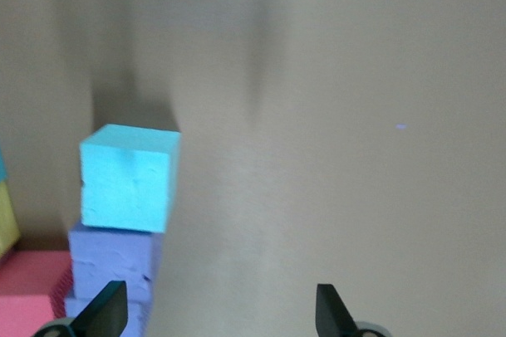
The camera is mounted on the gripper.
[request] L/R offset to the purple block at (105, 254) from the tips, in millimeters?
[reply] 88 mm left.
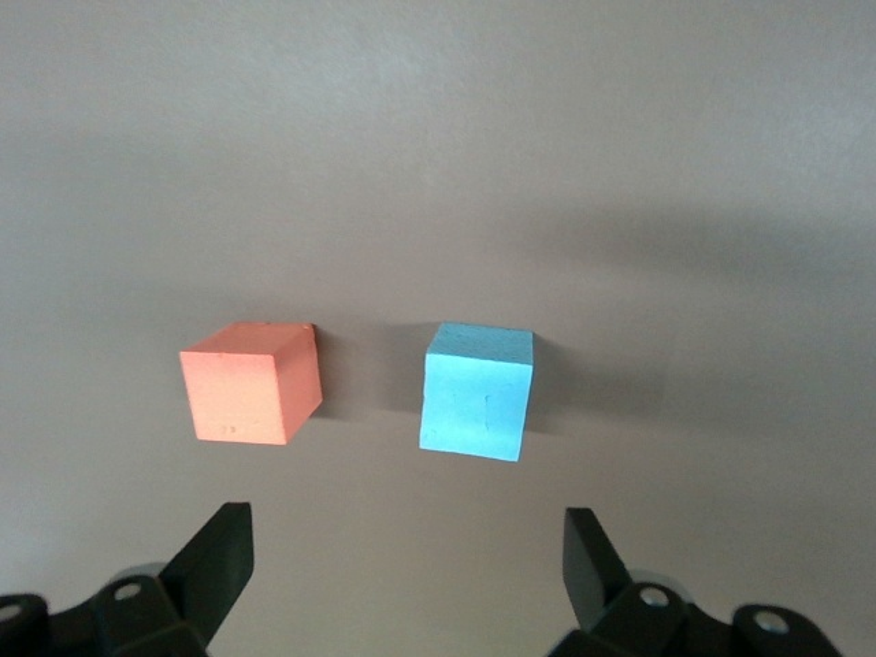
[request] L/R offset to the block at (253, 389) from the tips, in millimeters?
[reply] 101 mm left.
